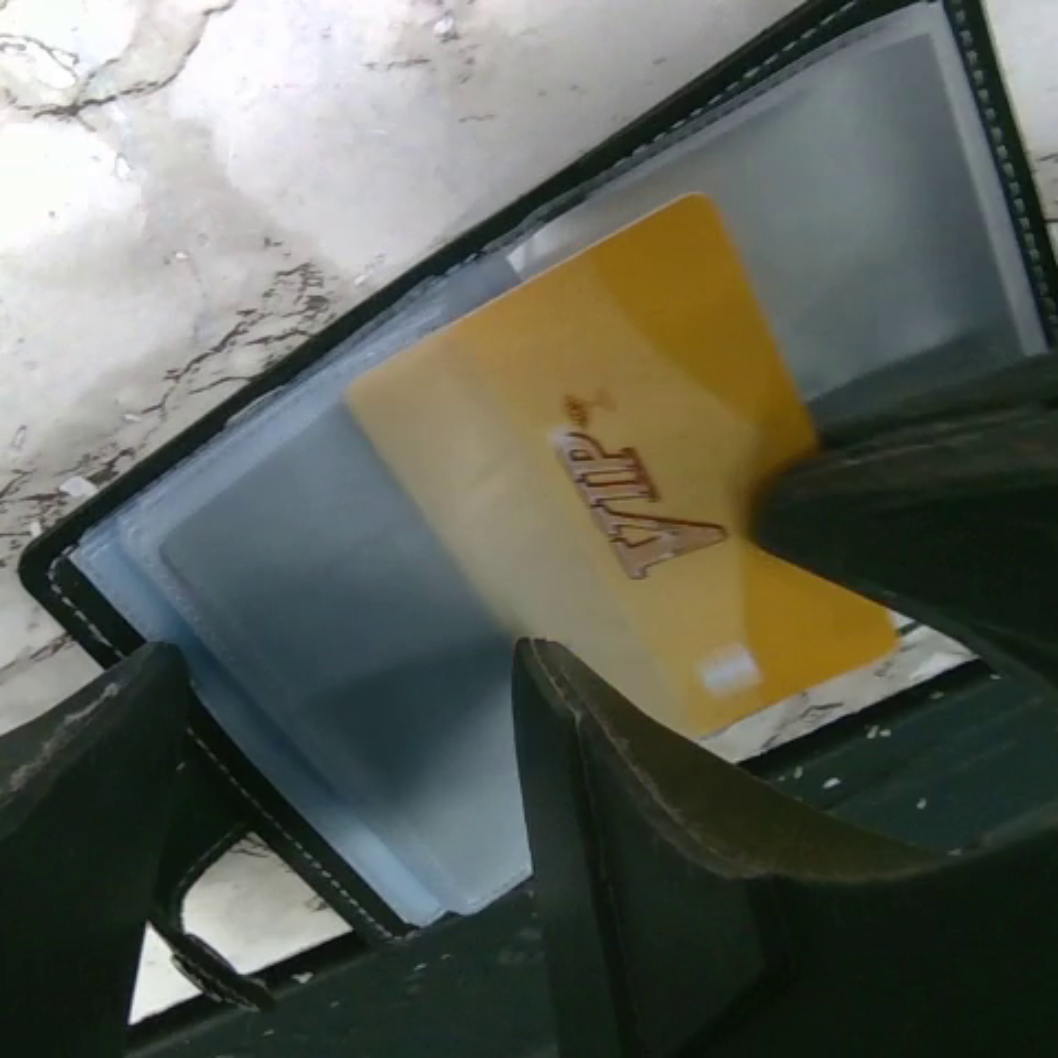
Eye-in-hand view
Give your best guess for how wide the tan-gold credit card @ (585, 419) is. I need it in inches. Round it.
Probably around 2in.
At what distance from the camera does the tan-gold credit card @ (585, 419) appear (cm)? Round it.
Depth: 13cm.
